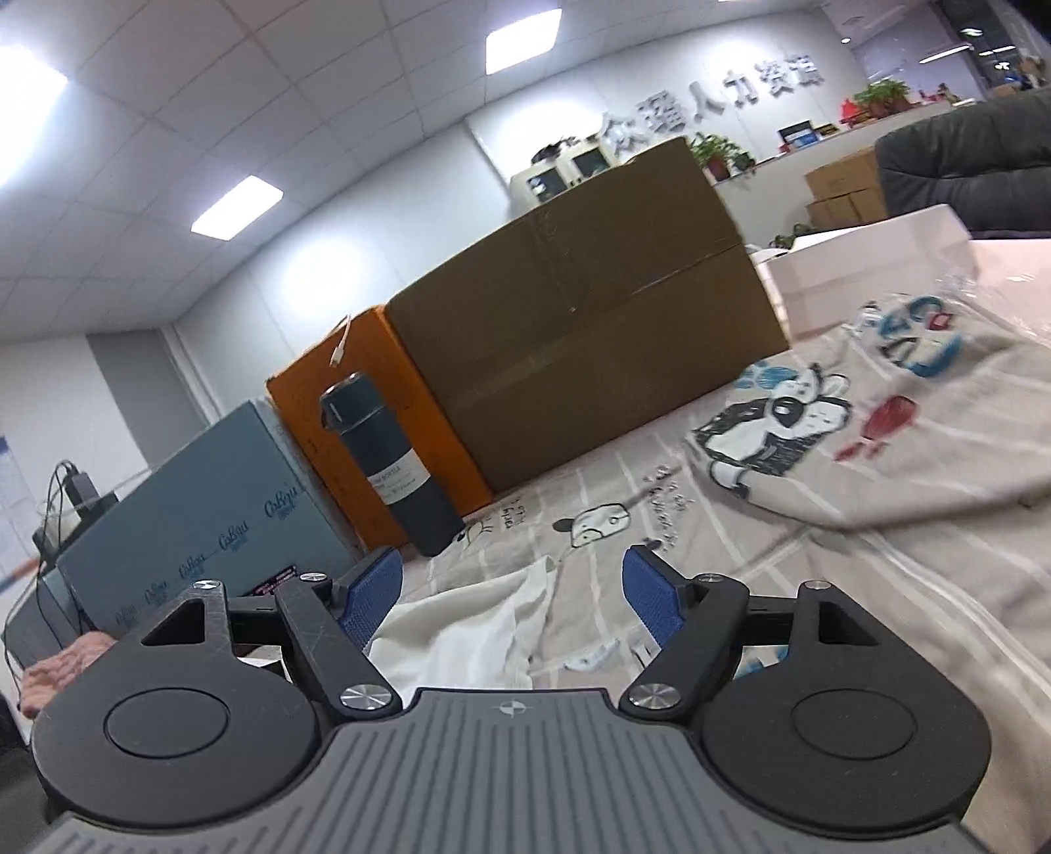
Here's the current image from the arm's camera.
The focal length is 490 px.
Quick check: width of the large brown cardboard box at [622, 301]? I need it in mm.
Around 277 millimeters across.
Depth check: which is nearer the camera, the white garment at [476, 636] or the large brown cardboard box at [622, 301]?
Going with the white garment.
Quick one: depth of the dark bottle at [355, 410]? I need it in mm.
Its depth is about 508 millimeters.
